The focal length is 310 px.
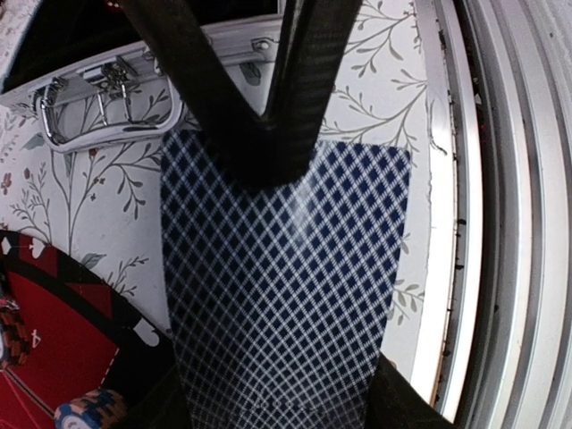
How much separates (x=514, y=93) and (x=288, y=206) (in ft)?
0.52

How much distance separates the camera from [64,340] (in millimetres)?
132

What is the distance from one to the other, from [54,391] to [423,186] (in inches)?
9.36

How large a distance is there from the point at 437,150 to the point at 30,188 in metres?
0.25

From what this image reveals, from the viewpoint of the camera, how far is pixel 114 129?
5.59 inches

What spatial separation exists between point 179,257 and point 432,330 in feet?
0.40

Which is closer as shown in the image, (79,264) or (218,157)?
(218,157)

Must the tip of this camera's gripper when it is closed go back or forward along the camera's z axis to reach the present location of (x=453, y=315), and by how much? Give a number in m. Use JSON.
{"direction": "forward", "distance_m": 0.041}

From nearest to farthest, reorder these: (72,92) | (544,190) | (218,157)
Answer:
(218,157)
(544,190)
(72,92)

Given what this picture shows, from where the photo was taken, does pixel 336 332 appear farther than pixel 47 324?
No

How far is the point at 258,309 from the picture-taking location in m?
0.07

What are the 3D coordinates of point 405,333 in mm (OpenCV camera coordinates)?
(53, 53, 118)

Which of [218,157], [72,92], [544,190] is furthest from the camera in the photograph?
[72,92]

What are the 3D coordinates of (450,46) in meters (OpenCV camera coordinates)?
(0.108, -0.106, 0.157)

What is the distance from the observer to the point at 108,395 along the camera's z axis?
0.12 m

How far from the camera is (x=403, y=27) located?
0.472ft

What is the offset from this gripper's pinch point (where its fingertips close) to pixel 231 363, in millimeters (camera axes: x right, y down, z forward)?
(-14, -11, -20)

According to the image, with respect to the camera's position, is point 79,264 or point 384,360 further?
point 79,264

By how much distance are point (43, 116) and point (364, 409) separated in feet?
0.70

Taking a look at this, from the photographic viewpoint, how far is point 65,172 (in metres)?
0.15

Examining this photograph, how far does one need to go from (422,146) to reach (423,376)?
10.9 centimetres

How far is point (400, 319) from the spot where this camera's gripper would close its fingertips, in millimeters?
56

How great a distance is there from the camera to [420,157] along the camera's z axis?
0.428 feet

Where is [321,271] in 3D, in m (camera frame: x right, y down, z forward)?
(0.009, 0.014, 0.069)

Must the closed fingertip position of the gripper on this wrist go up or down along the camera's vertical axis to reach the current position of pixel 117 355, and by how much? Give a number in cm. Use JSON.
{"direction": "down", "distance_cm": 2.2}

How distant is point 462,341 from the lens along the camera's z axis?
0.420 feet

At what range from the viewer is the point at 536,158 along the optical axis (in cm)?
12.4
